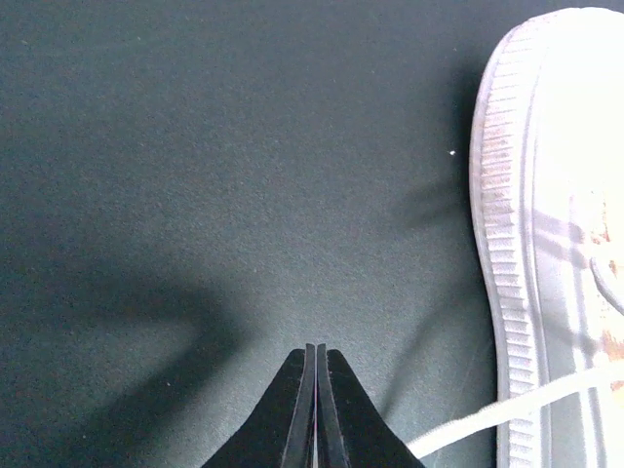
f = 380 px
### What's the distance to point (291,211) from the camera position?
120 millimeters

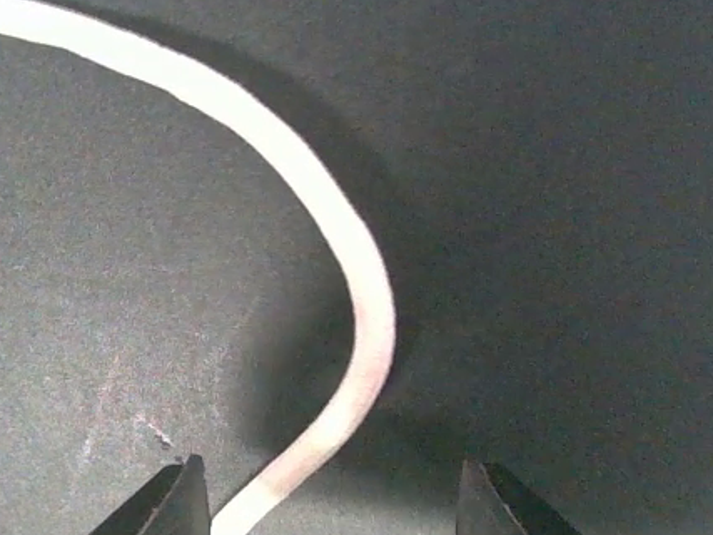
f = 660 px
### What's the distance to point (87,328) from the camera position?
107 millimeters

